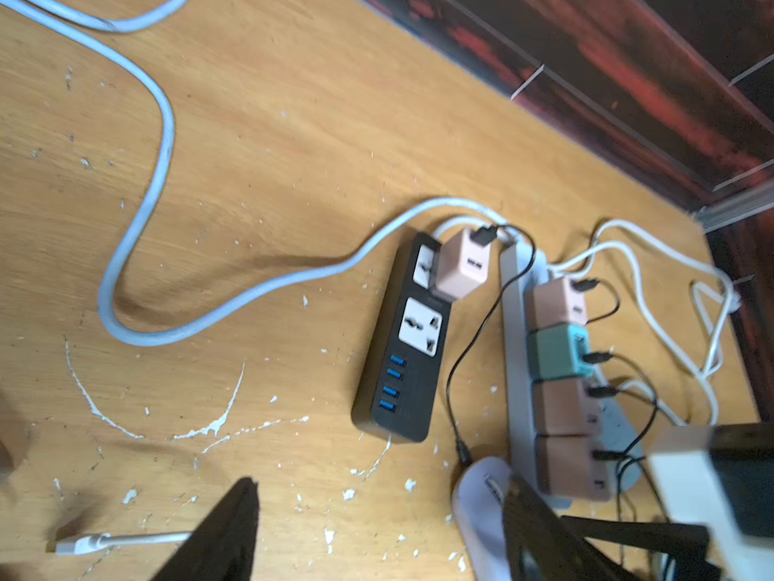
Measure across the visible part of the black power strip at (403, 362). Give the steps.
Real size ≈ 15.6 cm
Edge pixels: (386, 436), (432, 237)
Apparent size = √((432 − 386)² + (436 − 237)²) = 204 px
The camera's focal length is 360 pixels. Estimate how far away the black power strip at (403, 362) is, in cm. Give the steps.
Depth = focal length × real size ÷ apparent size = 360 × 15.6 ÷ 204 = 27.5 cm
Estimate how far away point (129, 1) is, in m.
0.286
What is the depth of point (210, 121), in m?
0.288
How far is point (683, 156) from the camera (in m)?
0.602
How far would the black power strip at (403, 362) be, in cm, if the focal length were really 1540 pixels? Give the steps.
Depth = focal length × real size ÷ apparent size = 1540 × 15.6 ÷ 204 = 117.8 cm
